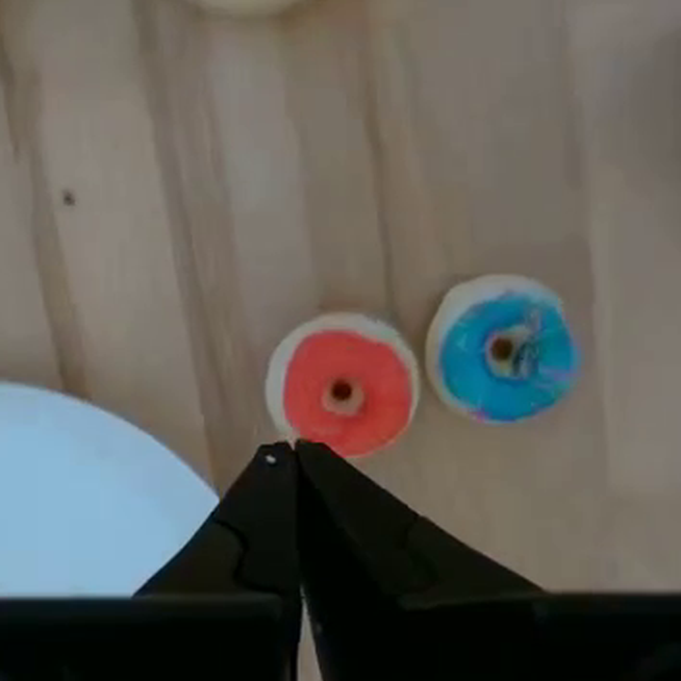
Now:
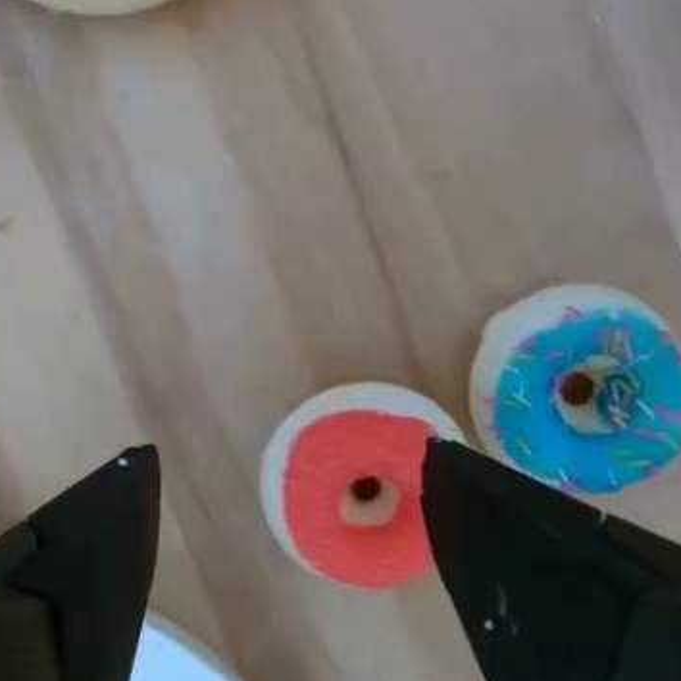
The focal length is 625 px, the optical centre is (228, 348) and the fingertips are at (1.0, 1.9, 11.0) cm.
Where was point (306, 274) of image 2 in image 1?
[330, 229]
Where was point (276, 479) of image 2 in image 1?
[280, 371]
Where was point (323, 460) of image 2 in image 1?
[317, 363]
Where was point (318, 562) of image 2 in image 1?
[299, 434]
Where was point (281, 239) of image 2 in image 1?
[317, 200]
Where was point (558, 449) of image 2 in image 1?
[481, 385]
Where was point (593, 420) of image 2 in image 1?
[507, 369]
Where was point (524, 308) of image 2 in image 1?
[477, 284]
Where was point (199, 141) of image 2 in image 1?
[272, 116]
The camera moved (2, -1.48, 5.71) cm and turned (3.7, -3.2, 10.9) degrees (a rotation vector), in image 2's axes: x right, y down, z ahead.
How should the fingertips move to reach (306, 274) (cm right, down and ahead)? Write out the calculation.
Same point in image 1: (330, 229)
Lens distortion: small
Corrected for the turn = (330, 229) rotated by (-3.7, 3.2, -10.9) degrees = (344, 249)
Parallax in x = 344 - 306 = 38 px
Pixels from centre = 344 - 228 = 116 px
Depth = (focal length * move right - pixels from centre * move ahead) / parallax = (625 * 2 - 116 * 5.71) / 38 = (1250 - 662.36) / 38 = 587.64 / 38 = 15.5 cm
Right of the camera = (x - centre x) * depth / focal length = (306 - 228) * 15.5 / 625 = 1.9 cm
Down from the camera = (y - centre y) * depth / focal length = (274 - 348) * 15.5 / 625 = -1.8 cm
Offset = (right, down, depth) - fingertips = (1.9, -1.8, 15.5) - (1.0, 1.9, 11.0) = (0.9, -3.7, 4.5) cm
Would the fingertips close on that exact spot? no
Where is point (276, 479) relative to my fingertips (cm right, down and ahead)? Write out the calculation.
Same point in image 1: (280, 371)
Lens distortion: small
Corrected for the turn = (280, 371) rotated by (-3.7, 3.2, -10.9) degrees = (323, 398)
Parallax in y = 398 - 479 = -81 px
Pixels from centre = 398 - 348 = 50 px
Depth = (focal length * move down - pixels from centre * move ahead) / parallax = (625 * (-1.48) - 50 * 5.71) / (-81) = (-925 - 285.5) / (-81) = -1210.5 / (-81) = 14.9 cm
Right of the camera = (x - centre x) * depth / focal length = (276 - 228) * 14.9 / 625 = 1.1 cm
Down from the camera = (y - centre y) * depth / focal length = (479 - 348) * 14.9 / 625 = 3.1 cm
Offset = (right, down, depth) - fingertips = (1.1, 3.1, 14.9) - (1.0, 1.9, 11.0) = (0.1, 1.2, 3.9) cm
Would the fingertips close on that exact spot? no
